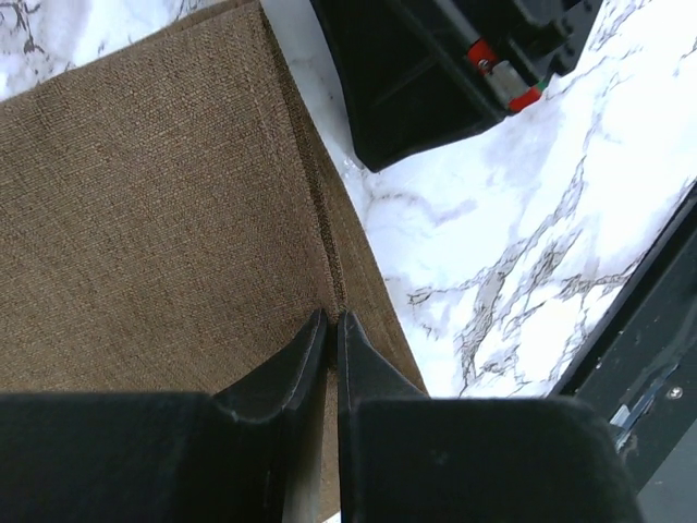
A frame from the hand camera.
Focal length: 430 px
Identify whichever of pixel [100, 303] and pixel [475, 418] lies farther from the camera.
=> pixel [100, 303]
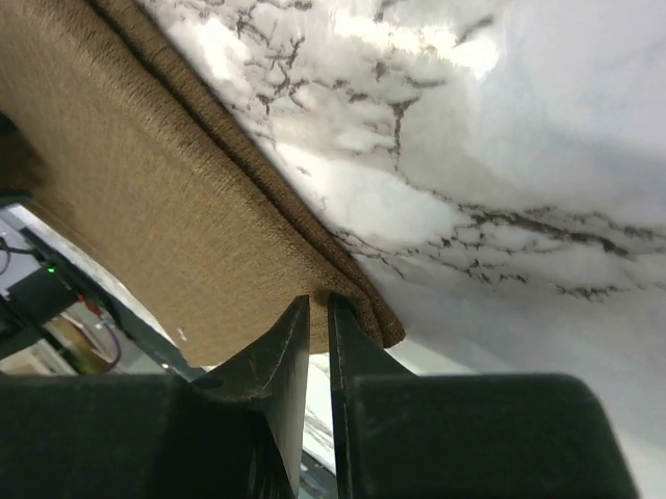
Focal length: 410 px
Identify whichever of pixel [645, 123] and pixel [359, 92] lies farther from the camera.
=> pixel [359, 92]
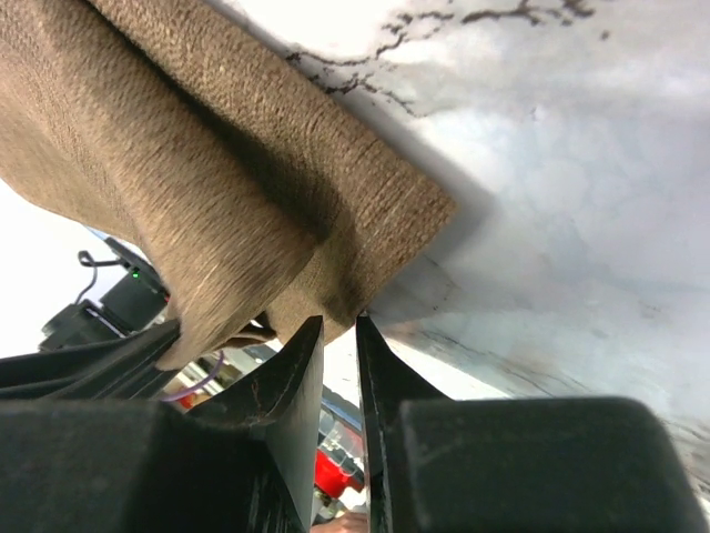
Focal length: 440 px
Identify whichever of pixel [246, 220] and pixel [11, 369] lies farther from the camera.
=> pixel [11, 369]
